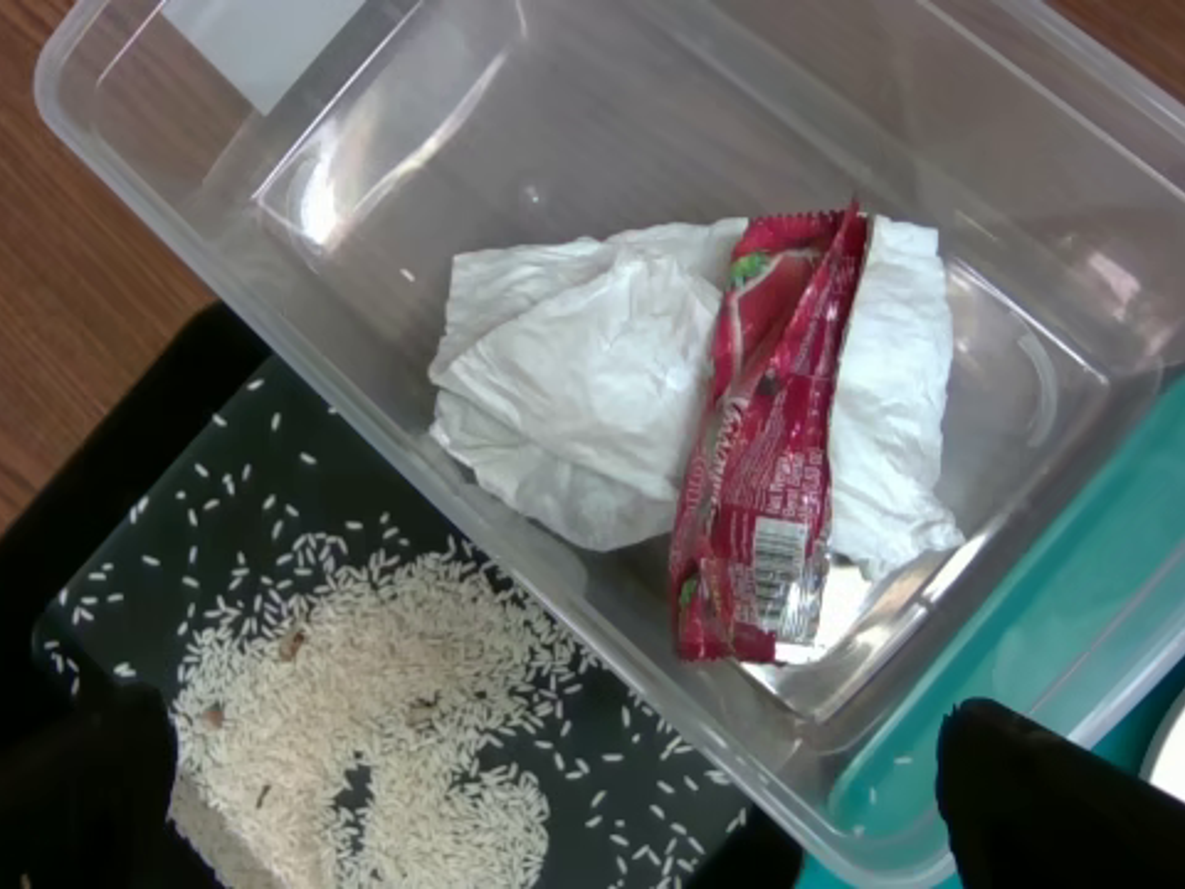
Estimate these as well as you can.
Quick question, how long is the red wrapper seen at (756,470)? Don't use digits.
Five inches
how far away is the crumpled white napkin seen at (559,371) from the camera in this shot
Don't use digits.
Nine inches
